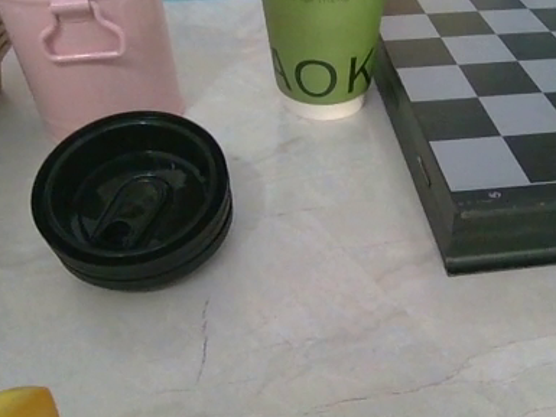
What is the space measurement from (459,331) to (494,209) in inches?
2.25

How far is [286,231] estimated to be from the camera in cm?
30.6

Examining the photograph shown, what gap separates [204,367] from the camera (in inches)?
9.75

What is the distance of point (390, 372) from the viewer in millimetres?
239

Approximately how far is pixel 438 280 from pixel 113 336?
15.4 centimetres

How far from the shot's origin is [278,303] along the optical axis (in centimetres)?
27.1

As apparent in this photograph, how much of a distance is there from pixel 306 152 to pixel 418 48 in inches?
4.09

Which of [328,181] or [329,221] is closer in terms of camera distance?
[329,221]

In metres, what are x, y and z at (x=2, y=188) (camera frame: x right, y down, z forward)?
(-0.161, -0.012, 0.348)

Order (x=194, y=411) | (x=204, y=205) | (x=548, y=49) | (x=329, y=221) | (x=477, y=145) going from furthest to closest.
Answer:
1. (x=548, y=49)
2. (x=329, y=221)
3. (x=477, y=145)
4. (x=204, y=205)
5. (x=194, y=411)

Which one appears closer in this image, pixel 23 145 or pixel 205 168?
pixel 205 168

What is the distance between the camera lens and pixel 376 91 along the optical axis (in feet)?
1.34

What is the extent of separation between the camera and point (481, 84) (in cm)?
33.3

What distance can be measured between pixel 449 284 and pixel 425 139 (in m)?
0.08

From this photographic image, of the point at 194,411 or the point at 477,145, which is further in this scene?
the point at 477,145

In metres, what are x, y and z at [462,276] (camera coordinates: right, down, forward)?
(0.092, 0.034, 0.275)

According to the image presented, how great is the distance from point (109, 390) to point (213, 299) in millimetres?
60

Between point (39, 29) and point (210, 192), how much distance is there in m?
0.14

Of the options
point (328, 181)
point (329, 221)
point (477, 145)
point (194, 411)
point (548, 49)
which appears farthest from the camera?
point (548, 49)

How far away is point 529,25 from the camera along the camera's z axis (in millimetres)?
389

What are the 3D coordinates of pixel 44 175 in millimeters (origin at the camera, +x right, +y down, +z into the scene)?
(-110, -16, 278)

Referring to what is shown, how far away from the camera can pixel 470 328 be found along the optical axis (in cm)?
25.2

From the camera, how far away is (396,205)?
31.7cm
